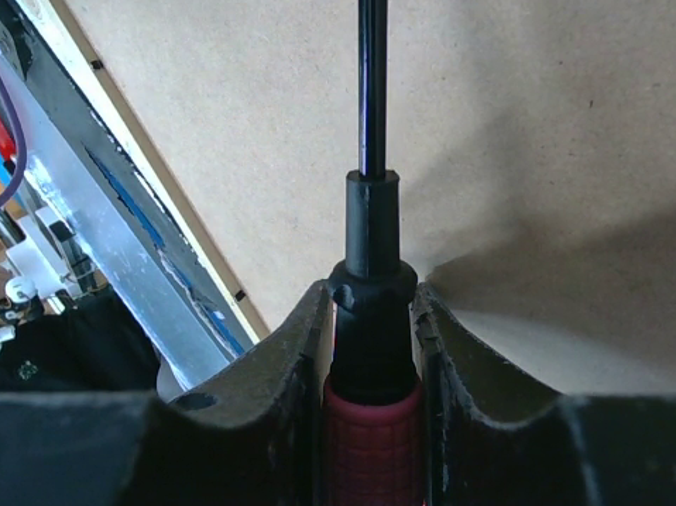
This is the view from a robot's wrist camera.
What's the z-distance of the point at column 432, row 202 from the camera?
A: 207 mm B: 125 mm
=> B: 125 mm
What's the distance to the point at column 61, row 298 from the camera position?
A: 2003 mm B: 1121 mm
=> B: 1121 mm
Depth reading at the point at column 309, row 293?
A: 139 mm B: 70 mm C: 275 mm
=> A: 139 mm
If I'm looking through this camera, how far away is the point at column 579, row 85?
A: 170 mm B: 81 mm
=> B: 81 mm
the depth at the point at column 328, row 433?
A: 109 mm B: 36 mm C: 21 mm D: 63 mm
=> A: 109 mm
How long would a straight line from the point at column 432, row 202 to the point at column 371, row 477 be?
A: 14 mm B: 59 mm C: 7 mm D: 29 mm
=> B: 59 mm
Please compute the straight-line distance between the point at column 61, row 298 and the point at column 579, row 85.
A: 1194 mm B: 551 mm
=> A: 1194 mm
Please tell me the depth of the point at column 371, row 477 as seen from the camera.
A: 105 mm B: 50 mm
=> A: 105 mm
